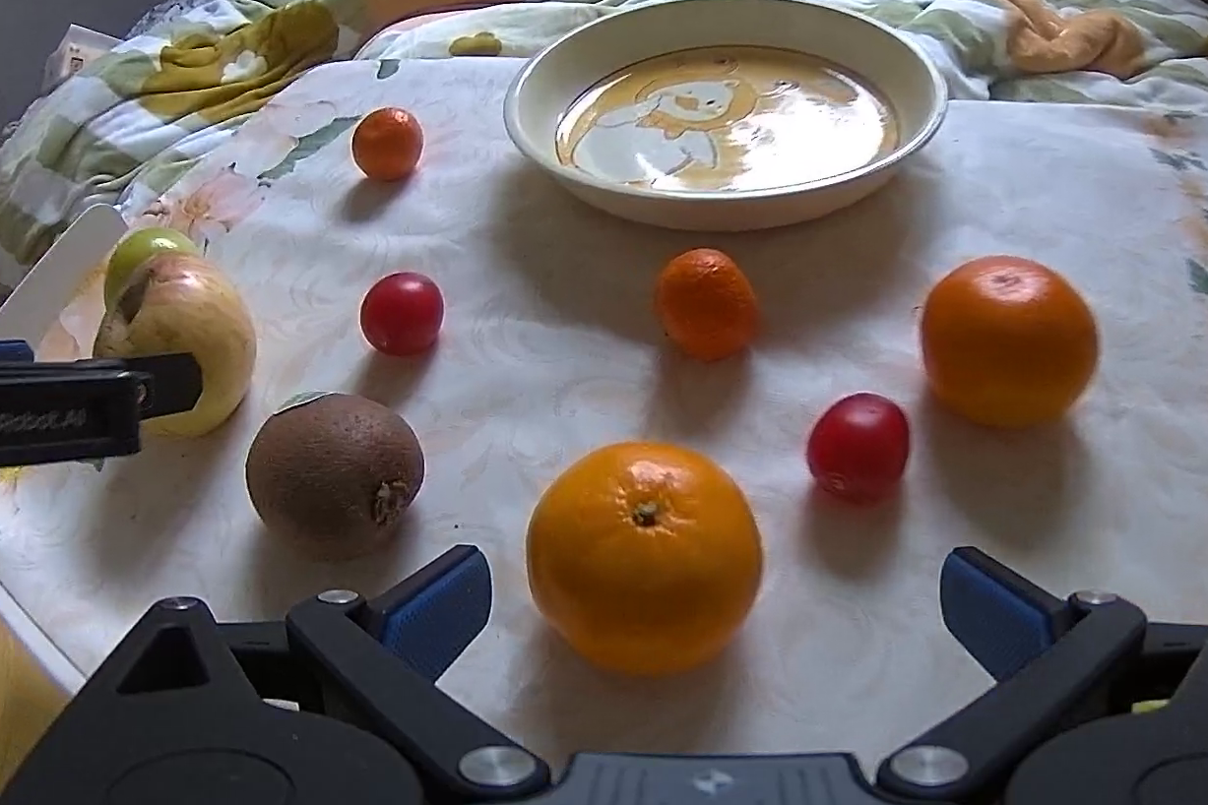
grip width for the orange at pixel [642, 545] - 0.056 m.
